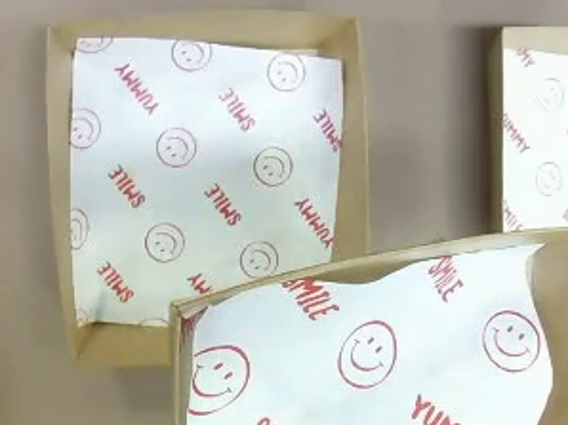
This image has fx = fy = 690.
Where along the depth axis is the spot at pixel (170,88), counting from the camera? About 11.8 inches
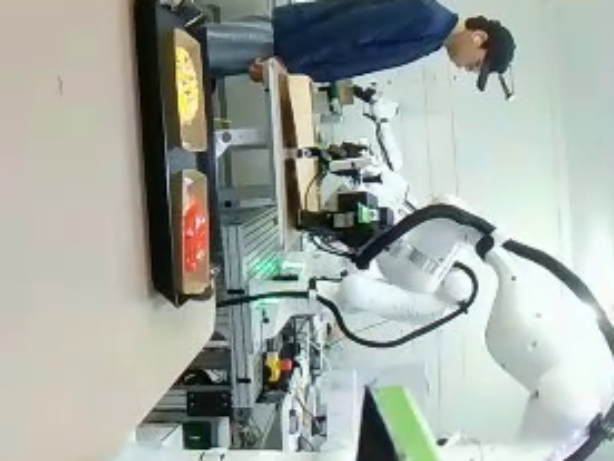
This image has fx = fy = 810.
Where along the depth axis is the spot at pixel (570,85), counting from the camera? About 176.9 inches
